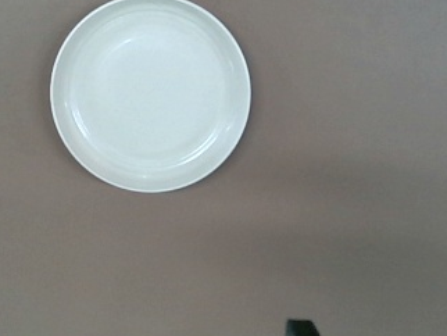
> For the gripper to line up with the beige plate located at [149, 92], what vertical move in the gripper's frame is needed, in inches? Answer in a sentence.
The up/down offset of the beige plate located at [149, 92] from the tool axis, in the end effector's frame, is 2.3 inches up.
